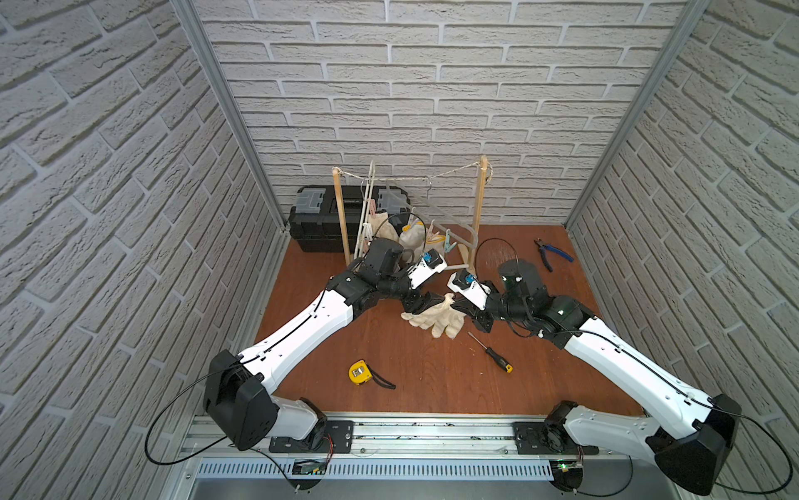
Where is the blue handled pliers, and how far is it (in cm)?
(543, 247), 114.7 cm
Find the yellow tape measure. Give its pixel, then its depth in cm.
(360, 371), 83.2 cm
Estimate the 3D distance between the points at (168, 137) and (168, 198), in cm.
13.6
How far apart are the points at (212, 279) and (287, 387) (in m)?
0.364
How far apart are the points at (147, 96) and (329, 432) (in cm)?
85.2
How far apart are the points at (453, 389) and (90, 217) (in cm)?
85.6
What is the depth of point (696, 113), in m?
0.713
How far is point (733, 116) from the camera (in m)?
0.627
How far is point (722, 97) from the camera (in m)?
0.649
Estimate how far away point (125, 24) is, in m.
0.572
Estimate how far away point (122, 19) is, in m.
0.564
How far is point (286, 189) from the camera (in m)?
1.151
